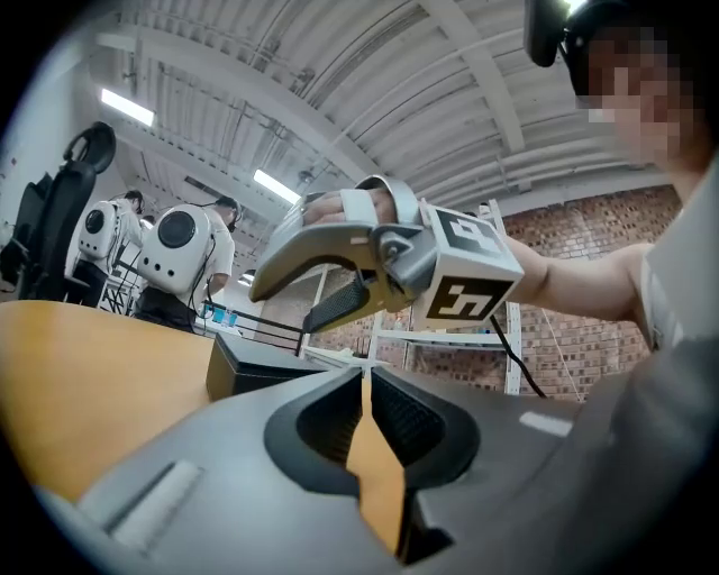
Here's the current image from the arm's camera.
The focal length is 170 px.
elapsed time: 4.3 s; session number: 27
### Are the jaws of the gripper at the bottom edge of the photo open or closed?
Slightly open

### Find the distance between the point at column 226, row 212 and the camera.
87.7 centimetres

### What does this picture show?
A person wearing a hand-held gripper with black-and-white markers works at a table with a dark box on it, while people with white backpack-like units stand in the background of a brick-walled room.

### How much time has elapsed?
4.3 s

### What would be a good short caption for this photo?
A wrist-level view of someone using a pair of grippers at a table in a workshop-like room.

### How much greater is the camera distance to the box at column 260, row 367 than to the point at column 239, row 380?
2.3 centimetres

